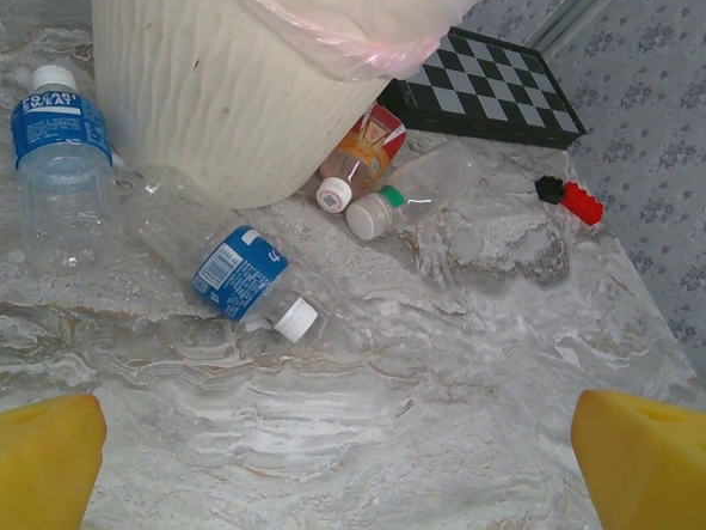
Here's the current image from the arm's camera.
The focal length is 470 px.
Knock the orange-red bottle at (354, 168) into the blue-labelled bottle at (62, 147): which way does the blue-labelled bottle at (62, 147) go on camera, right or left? left
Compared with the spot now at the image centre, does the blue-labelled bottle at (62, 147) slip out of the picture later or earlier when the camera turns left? later
